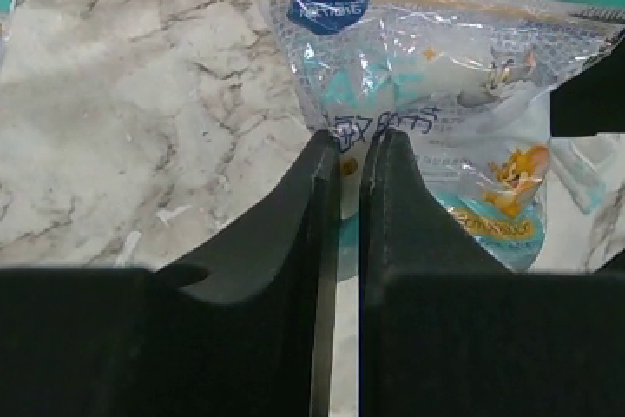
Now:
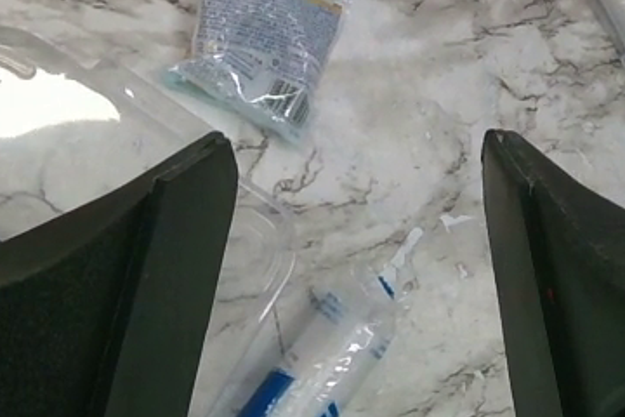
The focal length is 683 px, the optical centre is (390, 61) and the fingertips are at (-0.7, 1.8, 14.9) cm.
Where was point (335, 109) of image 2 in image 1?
[15, 135]
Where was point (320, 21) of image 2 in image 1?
out of view
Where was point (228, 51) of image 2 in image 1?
out of view
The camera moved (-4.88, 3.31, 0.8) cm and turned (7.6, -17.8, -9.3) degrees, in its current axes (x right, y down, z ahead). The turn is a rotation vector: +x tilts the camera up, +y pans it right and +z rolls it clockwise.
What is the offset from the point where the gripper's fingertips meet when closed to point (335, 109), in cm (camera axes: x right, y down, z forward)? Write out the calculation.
Match in image 1: (15, 135)
Lens distortion: small
With the camera's turn undone = (15, 135) rotated by (-7.6, 17.8, 9.3) degrees = (240, 175)
Parallax in x = 240 - 335 = -95 px
Pixels from centre = 240 - 390 = -150 px
Depth = (focal length * move right - pixels from centre * move ahead) / parallax = (683 * (-4.88) - (-150) * 0.8) / (-95) = (-3333.04 - (-120)) / (-95) = -3213.04 / (-95) = 33.8 cm
Right of the camera = (x - centre x) * depth / focal length = (335 - 390) * 33.8 / 683 = -2.7 cm
Down from the camera = (y - centre y) * depth / focal length = (109 - 61) * 33.8 / 683 = 2.4 cm
From the fingertips = (right, down, depth) - fingertips = (-2.7, 2.4, 33.8) - (-0.7, 1.8, 14.9) = (-2.0, 0.6, 18.9) cm
Would closing now pinch that exact spot? no
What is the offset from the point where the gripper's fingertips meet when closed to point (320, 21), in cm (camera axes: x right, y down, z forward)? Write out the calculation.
Match in image 1: out of view, so can't triangulate
Estimated depth: about 32.3 cm
Right of the camera = (x - centre x) * depth / focal length = (320 - 390) * 32.3 / 683 = -3.3 cm
Down from the camera = (y - centre y) * depth / focal length = (21 - 61) * 32.3 / 683 = -1.9 cm
From the fingertips = (right, down, depth) - fingertips = (-3.3, -1.9, 32.3) - (-0.7, 1.8, 14.9) = (-2.6, -3.7, 17.4) cm
Would closing now pinch that exact spot? no
